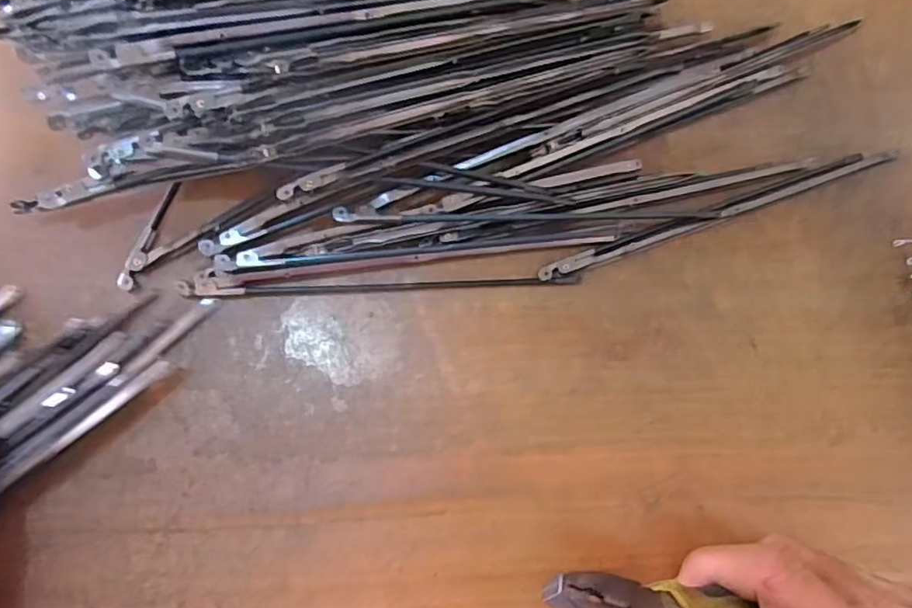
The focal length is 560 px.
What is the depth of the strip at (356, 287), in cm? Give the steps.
Endpoints: (177, 290), (577, 283)
Physical size ≈ 17.4 cm
Size in the image = sqrt((577 - 177)^2 + (290 - 283)^2) = 400 px
Distance = focal length * physical size / size in the image = 560 * 17.4 / 400 = 24.4 cm
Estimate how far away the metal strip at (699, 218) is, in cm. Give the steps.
Endpoints: (538, 275), (888, 152)
Physical size ≈ 17.3 cm
Size in the image = sqrt((888 - 538)^2 + (275 - 152)^2) = 371 px
Distance = focal length * physical size / size in the image = 560 * 17.3 / 371 = 26.1 cm
